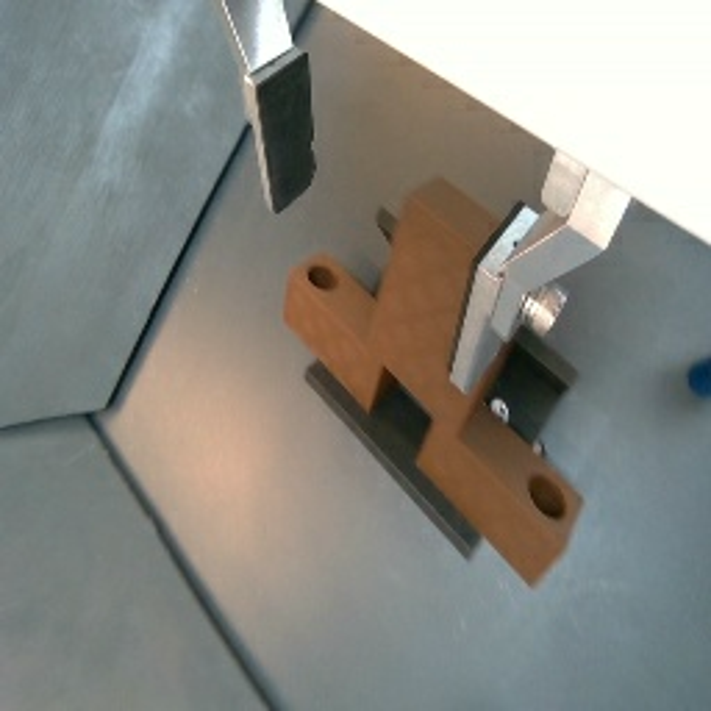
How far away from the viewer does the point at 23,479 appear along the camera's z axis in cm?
32.4

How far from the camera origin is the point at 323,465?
0.29m

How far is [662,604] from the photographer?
0.22 m

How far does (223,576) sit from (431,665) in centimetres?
14.9

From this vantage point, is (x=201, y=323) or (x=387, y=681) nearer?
(x=387, y=681)

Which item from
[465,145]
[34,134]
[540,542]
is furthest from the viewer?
[34,134]

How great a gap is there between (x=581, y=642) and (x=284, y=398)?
0.21 m

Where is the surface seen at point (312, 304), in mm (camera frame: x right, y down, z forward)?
(-20, -22, 250)

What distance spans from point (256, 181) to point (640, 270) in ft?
0.84

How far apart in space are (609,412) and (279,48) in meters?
0.21

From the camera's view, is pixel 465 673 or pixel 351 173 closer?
pixel 465 673

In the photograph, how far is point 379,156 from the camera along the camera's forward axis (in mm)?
297

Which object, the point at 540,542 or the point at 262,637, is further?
the point at 262,637

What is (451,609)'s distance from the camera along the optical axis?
0.826ft

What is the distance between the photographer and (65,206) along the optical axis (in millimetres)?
312

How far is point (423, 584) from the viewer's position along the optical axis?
0.848 ft

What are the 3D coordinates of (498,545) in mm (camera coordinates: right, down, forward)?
(76, 72, 216)

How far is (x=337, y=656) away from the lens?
0.892ft

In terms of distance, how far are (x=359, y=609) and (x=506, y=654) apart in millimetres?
87

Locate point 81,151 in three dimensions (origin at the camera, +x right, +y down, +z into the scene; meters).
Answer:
(-0.190, -0.109, 0.307)

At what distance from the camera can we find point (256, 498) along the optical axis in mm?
303

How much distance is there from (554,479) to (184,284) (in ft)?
0.92

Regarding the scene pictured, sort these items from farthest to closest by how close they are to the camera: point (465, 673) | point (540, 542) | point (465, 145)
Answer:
point (465, 145)
point (465, 673)
point (540, 542)
